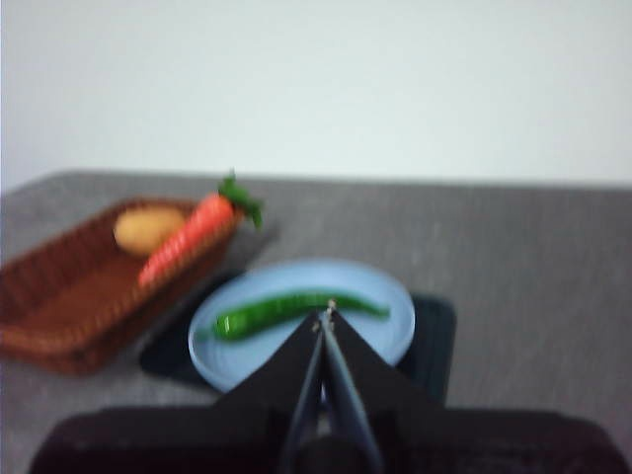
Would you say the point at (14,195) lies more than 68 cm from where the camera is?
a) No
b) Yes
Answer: b
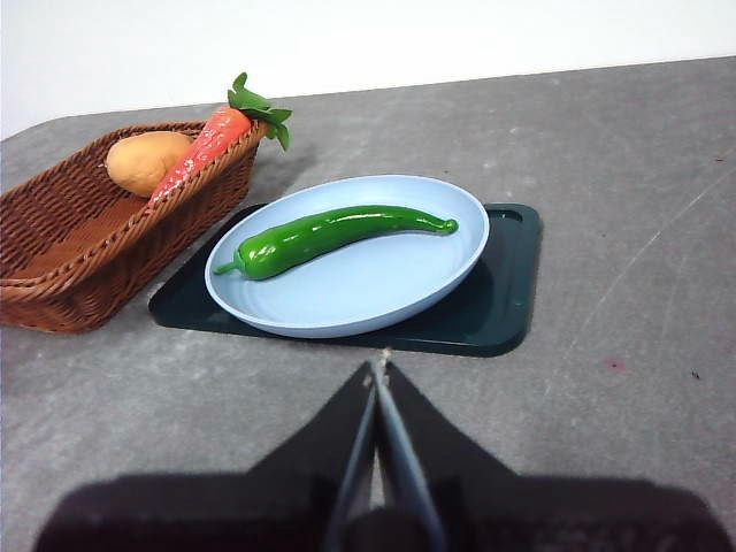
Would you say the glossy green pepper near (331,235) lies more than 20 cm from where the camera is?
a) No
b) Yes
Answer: b
